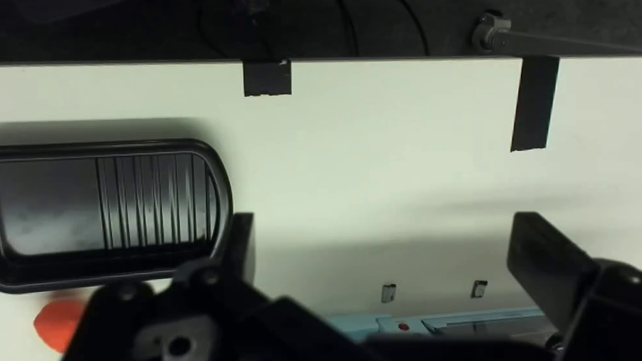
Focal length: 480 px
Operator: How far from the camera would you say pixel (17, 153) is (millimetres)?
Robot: 428
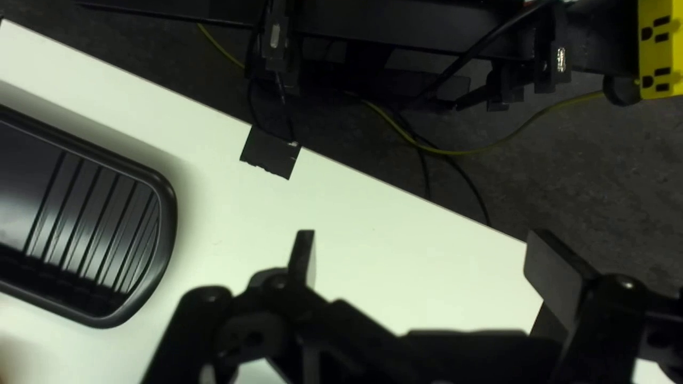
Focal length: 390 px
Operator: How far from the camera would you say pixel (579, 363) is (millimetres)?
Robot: 76
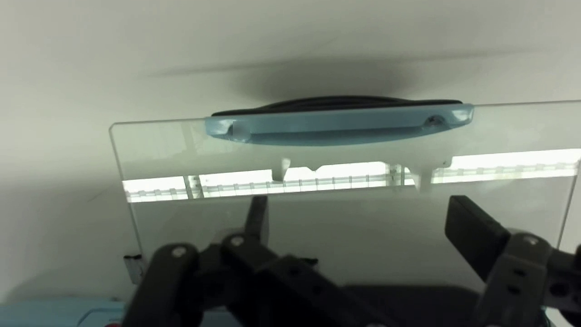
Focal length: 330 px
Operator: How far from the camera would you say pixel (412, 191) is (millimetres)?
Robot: 235
